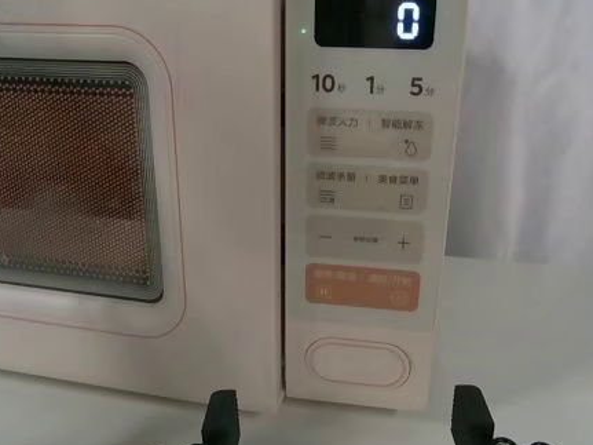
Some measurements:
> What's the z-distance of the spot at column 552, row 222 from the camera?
~59.4 cm.
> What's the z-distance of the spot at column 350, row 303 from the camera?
~28.2 cm.
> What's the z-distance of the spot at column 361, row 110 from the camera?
~24.9 cm.
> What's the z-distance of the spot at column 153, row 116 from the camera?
~27.1 cm.
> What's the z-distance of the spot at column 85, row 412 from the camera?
~31.8 cm.
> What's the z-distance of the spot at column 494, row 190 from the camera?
~59.6 cm.
